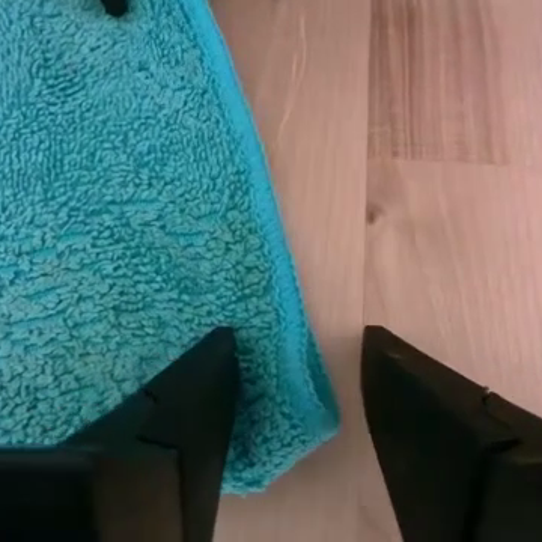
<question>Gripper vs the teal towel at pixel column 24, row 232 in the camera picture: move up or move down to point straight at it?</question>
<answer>Up</answer>
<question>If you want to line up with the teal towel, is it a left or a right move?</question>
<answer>Left</answer>
